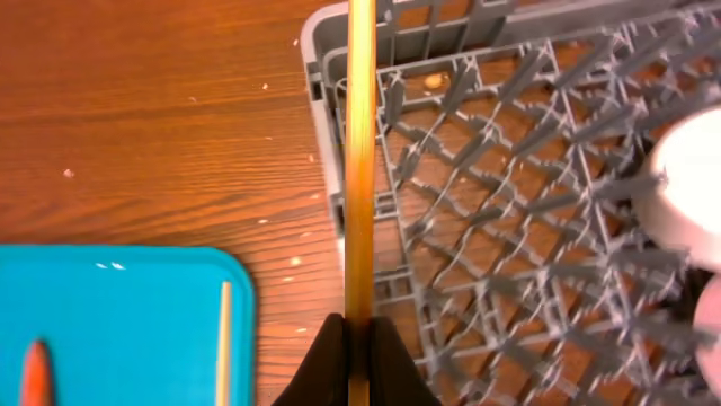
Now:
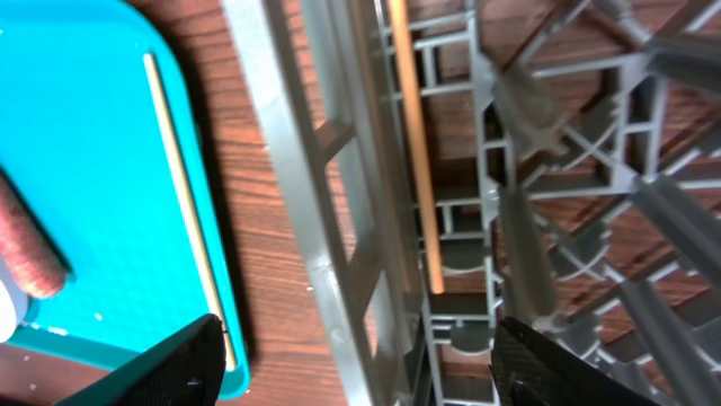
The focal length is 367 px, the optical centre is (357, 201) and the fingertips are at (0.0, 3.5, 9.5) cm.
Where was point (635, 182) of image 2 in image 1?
[497, 342]
